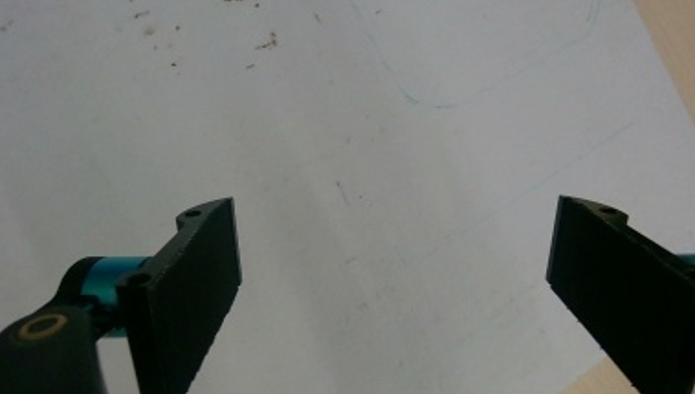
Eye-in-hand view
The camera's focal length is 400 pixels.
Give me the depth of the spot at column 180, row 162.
That's 22.0 cm.
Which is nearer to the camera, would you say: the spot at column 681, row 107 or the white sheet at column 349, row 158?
The white sheet at column 349, row 158.
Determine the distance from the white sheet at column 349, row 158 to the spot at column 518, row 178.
Best guess: 11.5 cm.
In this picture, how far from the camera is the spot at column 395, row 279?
It's about 24.0 cm away.
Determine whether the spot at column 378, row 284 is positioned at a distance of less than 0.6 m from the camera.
Yes
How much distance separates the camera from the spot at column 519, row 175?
Looks like 26.4 cm.
